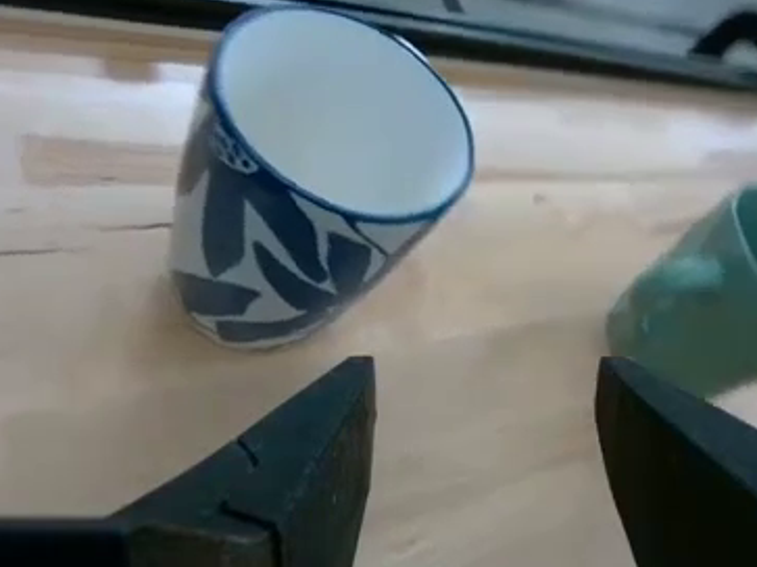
If the teal-green mug seen at (743,307) and the white-and-blue mug seen at (326,163) traded places, would the teal-green mug seen at (743,307) end up to the right or left of the white-and-blue mug seen at (326,163)?
Left.

Shifting the gripper to the camera's left: is that moving closer to the teal-green mug seen at (743,307)?
No.

Which of the gripper's sides, right or left, faces away from the white-and-blue mug seen at (326,163) from the wrist camera's view?
Right.

